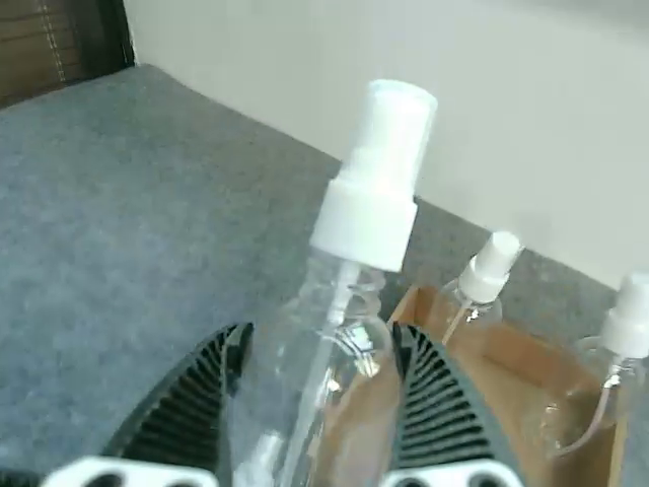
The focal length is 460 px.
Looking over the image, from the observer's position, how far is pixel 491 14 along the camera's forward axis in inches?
13.56

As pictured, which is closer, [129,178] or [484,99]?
[484,99]

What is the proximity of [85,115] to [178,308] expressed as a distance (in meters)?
0.323

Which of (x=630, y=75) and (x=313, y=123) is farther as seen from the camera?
(x=313, y=123)

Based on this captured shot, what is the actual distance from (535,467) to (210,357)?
0.268m

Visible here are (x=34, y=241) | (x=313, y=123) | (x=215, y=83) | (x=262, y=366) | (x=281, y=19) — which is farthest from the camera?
(x=215, y=83)

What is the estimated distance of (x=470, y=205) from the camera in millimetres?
446

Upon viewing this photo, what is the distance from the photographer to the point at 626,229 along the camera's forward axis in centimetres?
37.4

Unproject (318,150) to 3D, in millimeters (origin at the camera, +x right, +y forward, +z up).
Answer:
(-20, 525, 107)

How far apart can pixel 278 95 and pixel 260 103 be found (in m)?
0.035

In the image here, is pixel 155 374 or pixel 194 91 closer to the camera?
pixel 155 374

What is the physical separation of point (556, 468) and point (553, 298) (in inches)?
5.75

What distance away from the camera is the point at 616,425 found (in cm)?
27.0

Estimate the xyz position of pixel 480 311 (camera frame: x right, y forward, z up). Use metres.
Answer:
(0.081, 0.258, -0.038)

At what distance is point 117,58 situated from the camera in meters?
0.615

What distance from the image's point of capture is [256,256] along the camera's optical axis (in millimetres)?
400

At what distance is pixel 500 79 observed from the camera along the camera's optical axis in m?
0.368

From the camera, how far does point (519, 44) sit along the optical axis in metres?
0.344

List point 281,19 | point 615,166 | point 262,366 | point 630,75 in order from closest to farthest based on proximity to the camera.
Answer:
1. point 262,366
2. point 630,75
3. point 615,166
4. point 281,19

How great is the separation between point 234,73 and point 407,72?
0.230 metres

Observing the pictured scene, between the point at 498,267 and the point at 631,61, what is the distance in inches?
7.51

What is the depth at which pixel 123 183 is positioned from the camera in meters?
0.456

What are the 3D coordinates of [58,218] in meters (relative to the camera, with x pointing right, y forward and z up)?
(-0.250, 0.414, 0.023)
